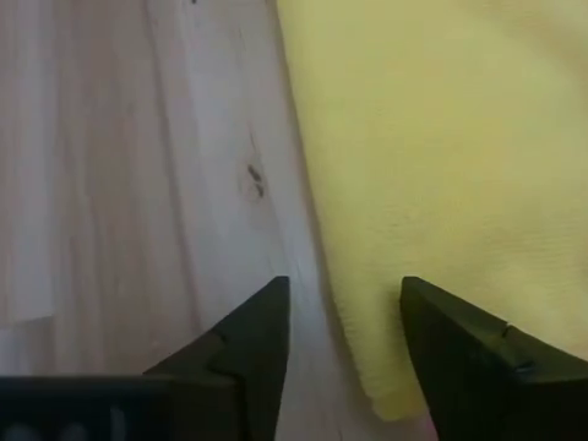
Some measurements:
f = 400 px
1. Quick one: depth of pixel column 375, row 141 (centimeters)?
I'd estimate 12.5 cm.
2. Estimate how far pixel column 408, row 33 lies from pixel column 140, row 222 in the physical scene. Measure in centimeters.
It's about 11.0 cm.
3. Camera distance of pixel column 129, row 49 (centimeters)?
The camera is 12.7 cm from pixel column 129, row 49.
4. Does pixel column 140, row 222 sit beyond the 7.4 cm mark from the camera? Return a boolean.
true
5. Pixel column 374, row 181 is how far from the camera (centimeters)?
It's 12.1 cm away.
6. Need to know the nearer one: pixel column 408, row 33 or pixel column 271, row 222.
It looks like pixel column 271, row 222 is nearer.
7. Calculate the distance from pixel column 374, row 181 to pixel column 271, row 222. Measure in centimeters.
Somewhere around 3.4 cm.
